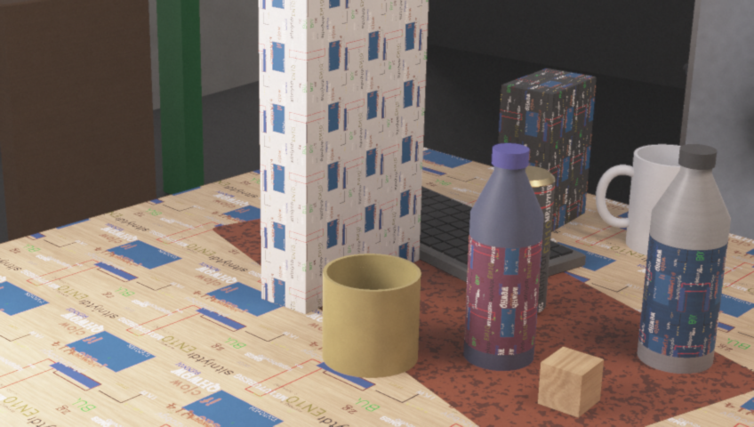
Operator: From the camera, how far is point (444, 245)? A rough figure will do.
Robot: ~1.3 m.
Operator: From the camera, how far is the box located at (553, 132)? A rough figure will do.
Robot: ~1.3 m.
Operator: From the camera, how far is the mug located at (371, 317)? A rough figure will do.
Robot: ~1.0 m.
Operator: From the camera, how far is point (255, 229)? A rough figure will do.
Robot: ~1.4 m.
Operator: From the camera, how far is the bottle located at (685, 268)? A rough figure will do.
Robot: ~1.0 m.
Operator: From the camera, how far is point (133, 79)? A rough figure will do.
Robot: ~2.8 m.
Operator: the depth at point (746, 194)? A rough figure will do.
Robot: ~2.6 m.
